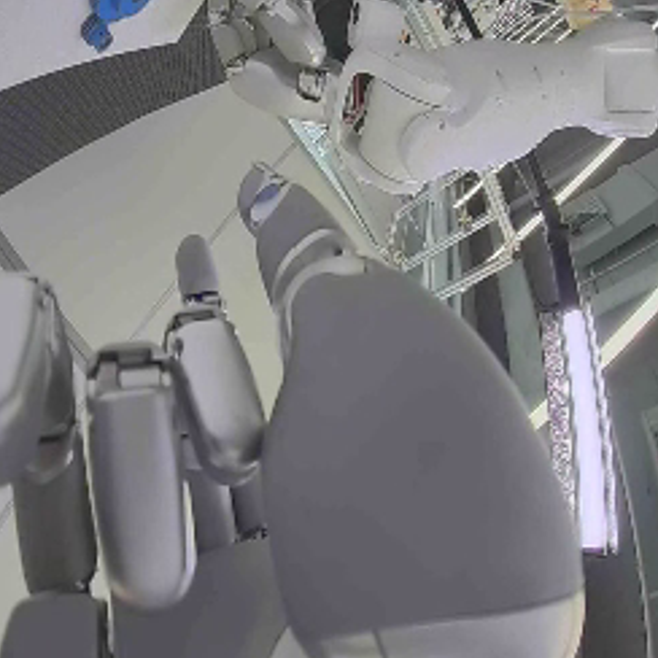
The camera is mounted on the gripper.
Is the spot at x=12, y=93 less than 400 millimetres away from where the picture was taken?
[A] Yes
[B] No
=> [A]
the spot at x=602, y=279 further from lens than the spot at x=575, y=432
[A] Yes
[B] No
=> [A]
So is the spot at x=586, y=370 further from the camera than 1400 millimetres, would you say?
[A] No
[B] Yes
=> [A]
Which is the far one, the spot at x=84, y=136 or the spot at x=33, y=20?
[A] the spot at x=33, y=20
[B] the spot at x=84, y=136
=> [B]
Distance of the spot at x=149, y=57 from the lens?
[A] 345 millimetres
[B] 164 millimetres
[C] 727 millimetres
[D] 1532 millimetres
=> [A]
